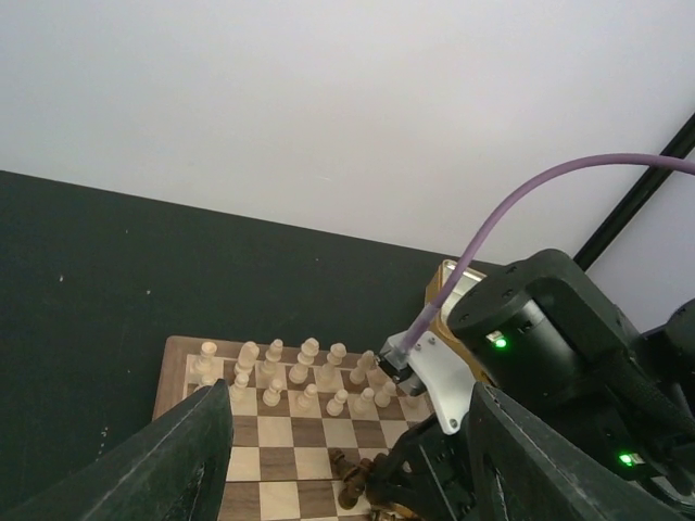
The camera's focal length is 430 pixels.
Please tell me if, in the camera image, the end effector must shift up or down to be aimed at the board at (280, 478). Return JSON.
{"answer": "down"}
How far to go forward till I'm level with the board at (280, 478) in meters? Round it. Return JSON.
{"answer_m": 0.16}
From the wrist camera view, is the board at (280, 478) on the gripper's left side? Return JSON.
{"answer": true}
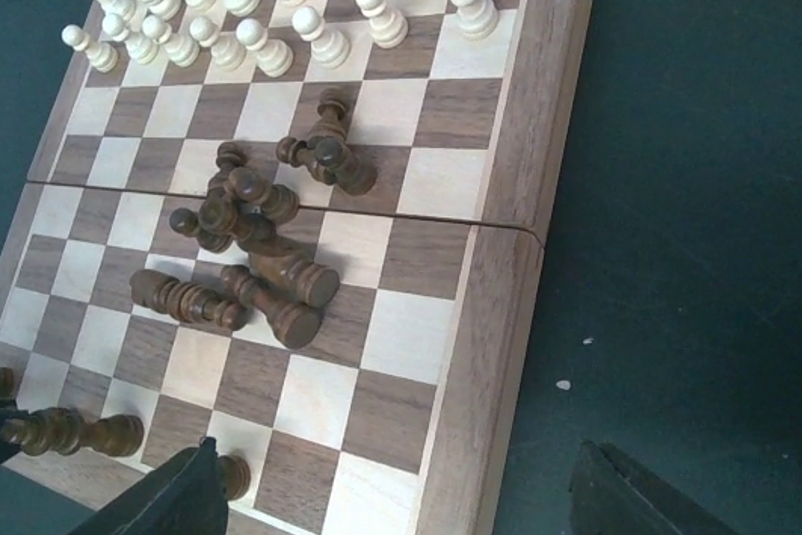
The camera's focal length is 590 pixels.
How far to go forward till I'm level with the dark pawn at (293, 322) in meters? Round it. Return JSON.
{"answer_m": 0.11}
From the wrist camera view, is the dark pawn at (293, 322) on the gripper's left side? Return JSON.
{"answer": true}
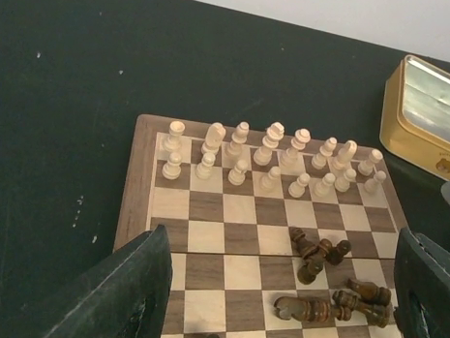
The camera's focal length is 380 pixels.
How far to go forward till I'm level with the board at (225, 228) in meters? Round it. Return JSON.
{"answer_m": 0.18}
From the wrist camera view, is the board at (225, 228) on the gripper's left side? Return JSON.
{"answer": true}
